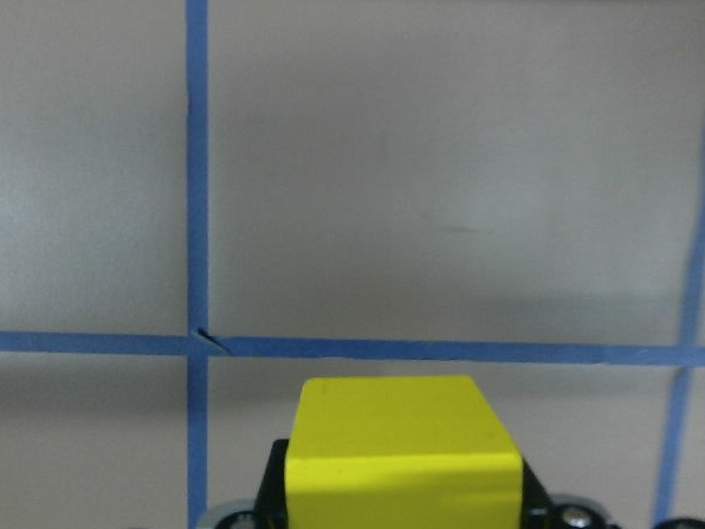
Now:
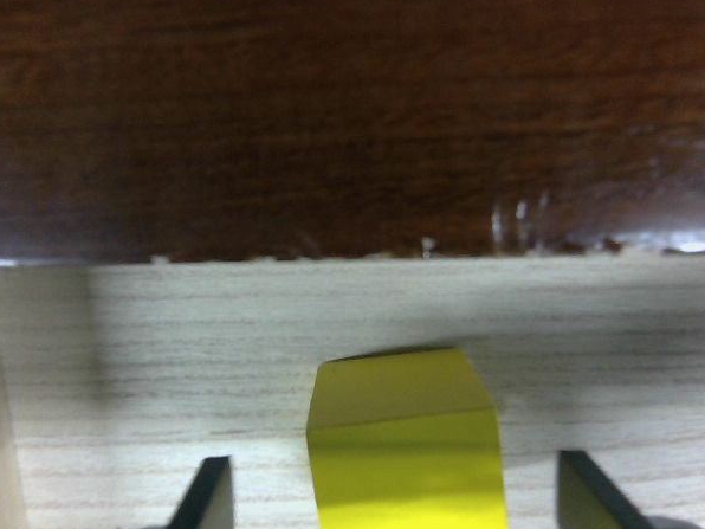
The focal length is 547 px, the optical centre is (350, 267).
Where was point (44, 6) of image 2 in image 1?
out of view
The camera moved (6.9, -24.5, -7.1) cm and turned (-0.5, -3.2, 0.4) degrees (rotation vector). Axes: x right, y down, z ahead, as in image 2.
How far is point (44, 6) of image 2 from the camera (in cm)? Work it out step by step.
Same point in image 1: out of view, so can't triangulate
Depth by eye ≈ 7.4 cm
